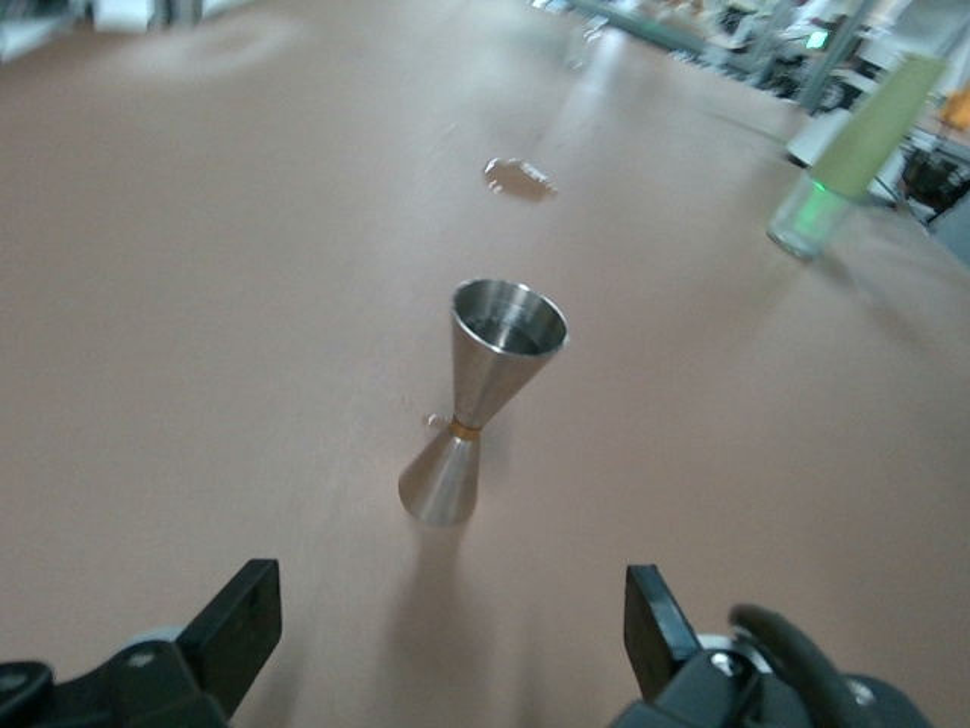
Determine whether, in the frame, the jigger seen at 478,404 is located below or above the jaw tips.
above
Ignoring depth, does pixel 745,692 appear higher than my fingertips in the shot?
no
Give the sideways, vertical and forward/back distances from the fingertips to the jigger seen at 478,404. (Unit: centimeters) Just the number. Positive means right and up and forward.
[0.6, 4.6, 4.8]
